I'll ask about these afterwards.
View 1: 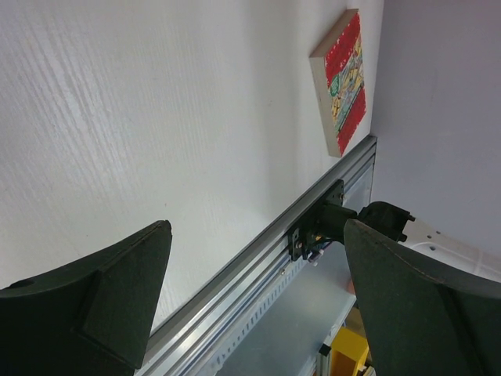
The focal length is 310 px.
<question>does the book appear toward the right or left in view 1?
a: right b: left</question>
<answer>a</answer>
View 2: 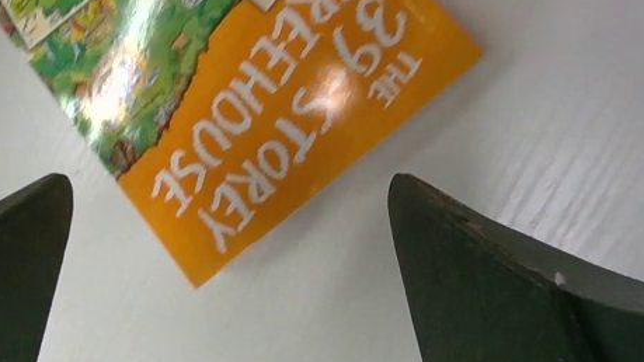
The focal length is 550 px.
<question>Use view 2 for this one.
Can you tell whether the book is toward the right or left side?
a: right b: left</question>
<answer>b</answer>
